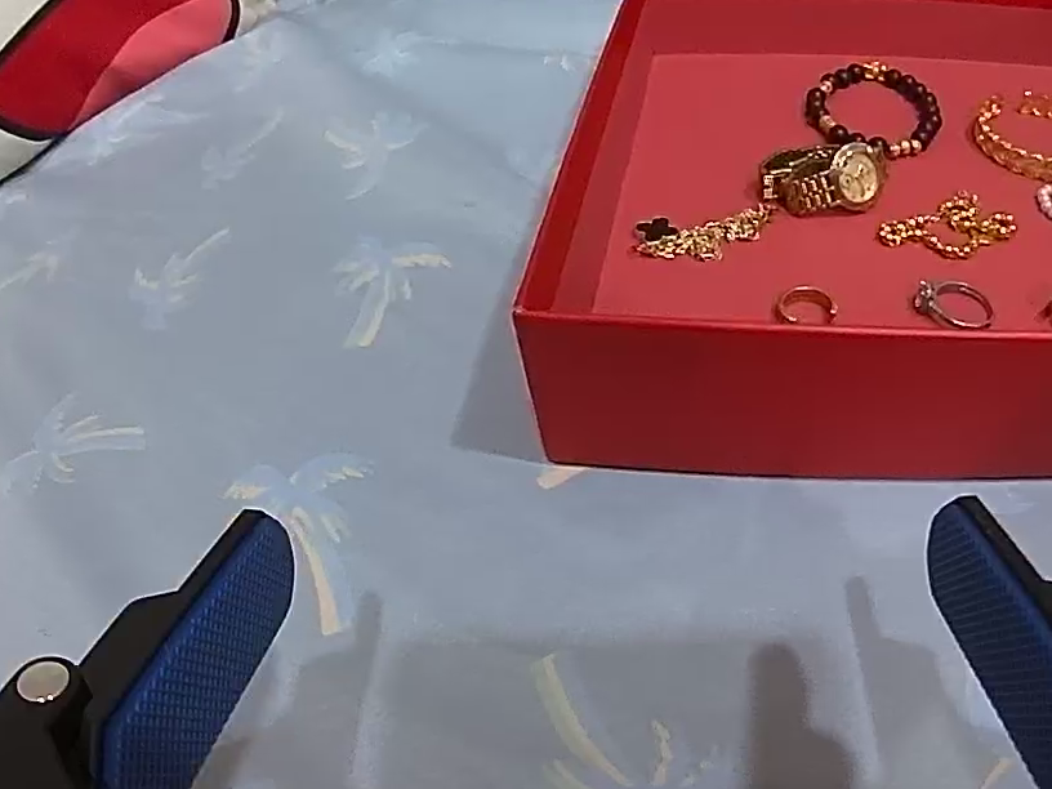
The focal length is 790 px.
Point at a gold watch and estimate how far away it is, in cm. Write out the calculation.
Pixel: (829, 177)
Edges: (761, 184), (886, 174)
Apparent size = √((886 − 761)² + (184 − 174)²) = 125 px
Physical size ≈ 4.3 cm
Depth = focal length × physical size / apparent size = 790 × 4.3 / 125 = 27.2 cm
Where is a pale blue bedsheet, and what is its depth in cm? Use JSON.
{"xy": [656, 758], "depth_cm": 12.7}
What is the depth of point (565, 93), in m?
0.335
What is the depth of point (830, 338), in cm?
14.8
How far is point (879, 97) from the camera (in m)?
0.315
